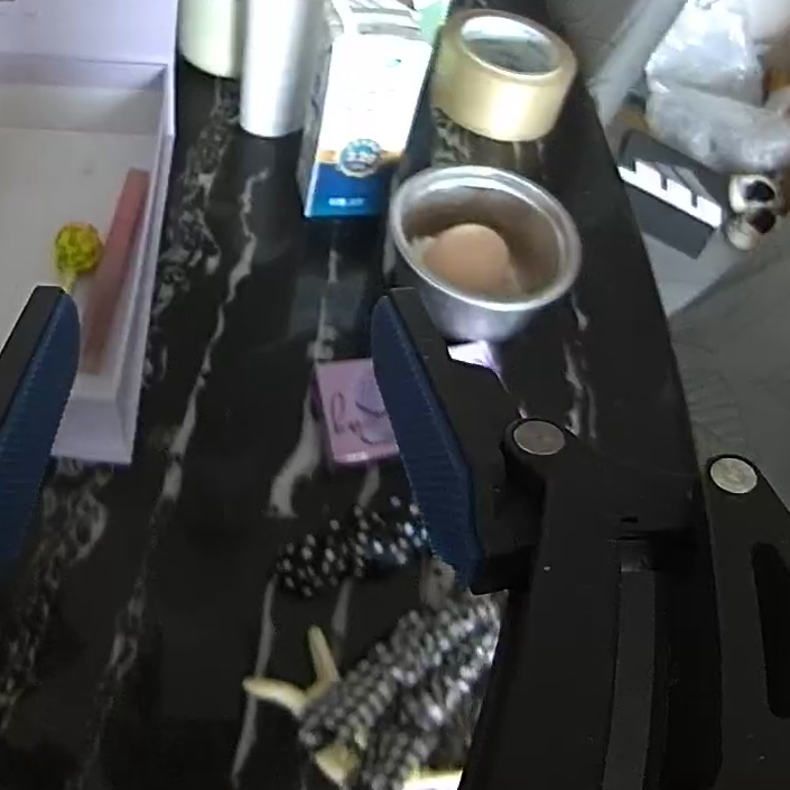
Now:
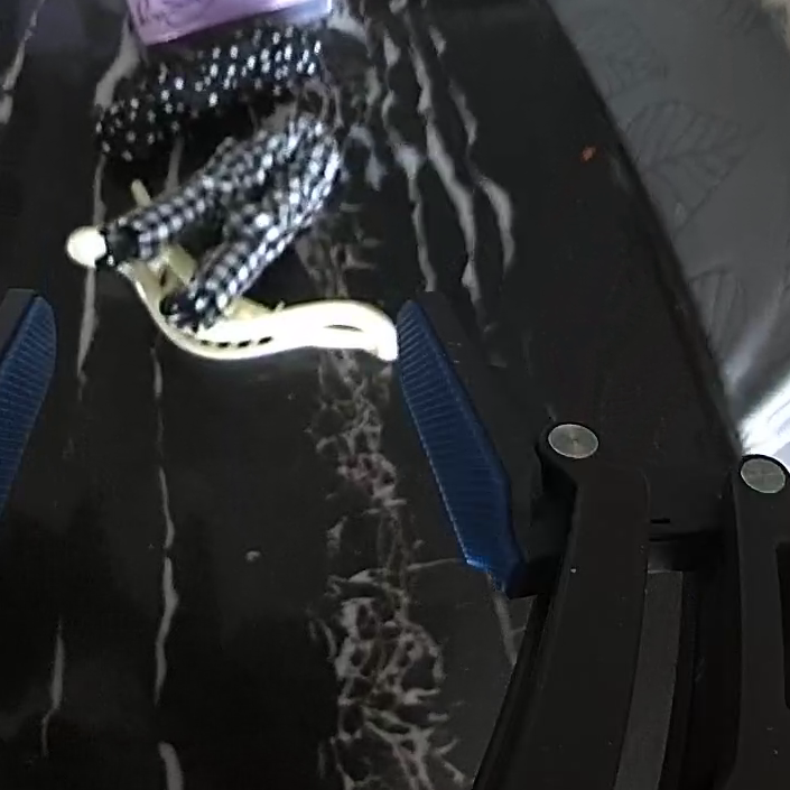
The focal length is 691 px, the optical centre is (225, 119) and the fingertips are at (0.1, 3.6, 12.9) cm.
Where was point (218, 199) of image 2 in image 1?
[403, 689]
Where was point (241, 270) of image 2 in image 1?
[414, 766]
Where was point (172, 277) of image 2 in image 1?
[351, 761]
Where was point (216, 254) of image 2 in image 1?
[391, 740]
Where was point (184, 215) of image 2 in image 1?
[370, 703]
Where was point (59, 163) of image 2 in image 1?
[230, 569]
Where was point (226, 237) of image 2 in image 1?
[402, 723]
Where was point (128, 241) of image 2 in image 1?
[328, 737]
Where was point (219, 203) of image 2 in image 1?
[402, 692]
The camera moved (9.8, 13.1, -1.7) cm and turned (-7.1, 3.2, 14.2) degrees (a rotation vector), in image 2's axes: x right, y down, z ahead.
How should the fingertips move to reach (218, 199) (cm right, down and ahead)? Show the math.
Same point in image 1: (403, 689)
Lens distortion: too large to triangulate
Estimated depth ~ 22.1 cm
Right of the camera = (x - centre x) * depth / focal length = (218 - 225) * 22.1 / 691 = -0.2 cm
Down from the camera = (y - centre y) * depth / focal length = (199 - 119) * 22.1 / 691 = 2.6 cm
Offset = (right, down, depth) - fingertips = (-0.2, 2.6, 22.1) - (0.1, 3.6, 12.9) = (-0.3, -1.0, 9.2) cm
Between the fingers? no
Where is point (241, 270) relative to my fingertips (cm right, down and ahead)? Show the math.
Same point in image 1: (414, 766)
Lens distortion: too large to triangulate
Estimated depth ~ 19.2 cm
Right of the camera = (x - centre x) * depth / focal length = (241 - 225) * 19.2 / 691 = 0.4 cm
Down from the camera = (y - centre y) * depth / focal length = (270 - 119) * 19.2 / 691 = 4.2 cm
Offset = (right, down, depth) - fingertips = (0.4, 4.2, 19.2) - (0.1, 3.6, 12.9) = (0.3, 0.6, 6.3) cm
Between the fingers? no
